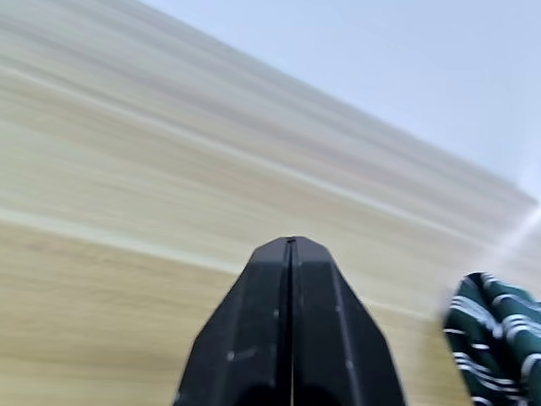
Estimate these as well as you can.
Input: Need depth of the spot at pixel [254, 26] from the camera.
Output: The spot at pixel [254, 26] appears at a camera distance of 535 millimetres.
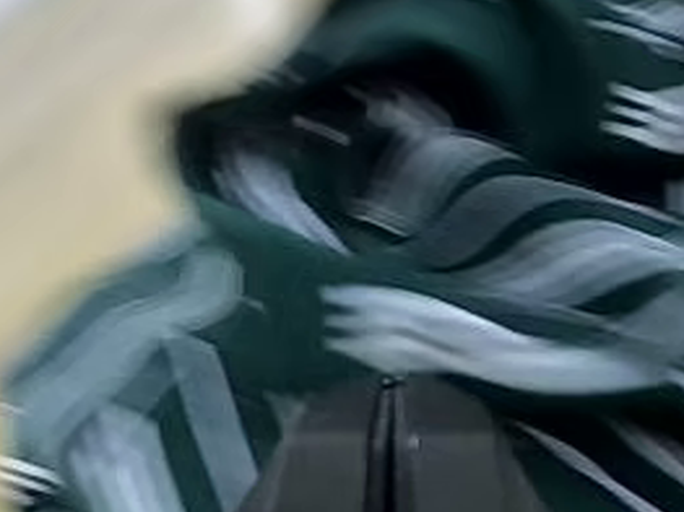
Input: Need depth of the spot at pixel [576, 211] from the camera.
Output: The spot at pixel [576, 211] appears at a camera distance of 151 millimetres.
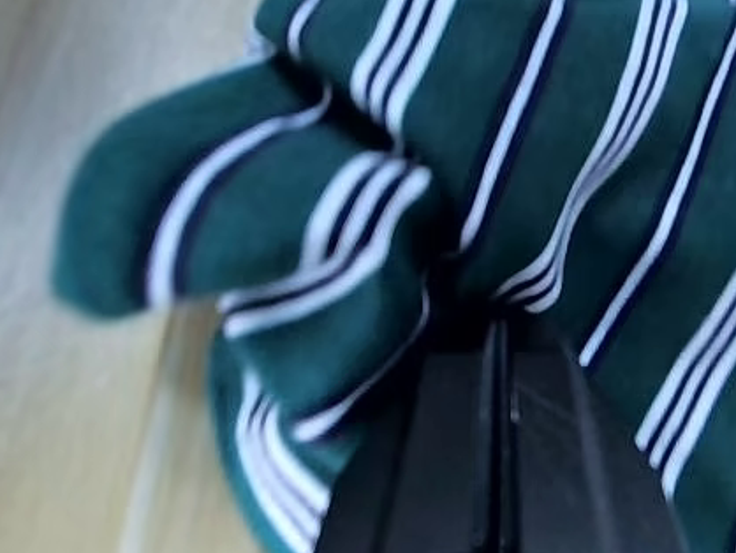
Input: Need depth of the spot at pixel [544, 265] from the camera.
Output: The spot at pixel [544, 265] appears at a camera distance of 90 millimetres.
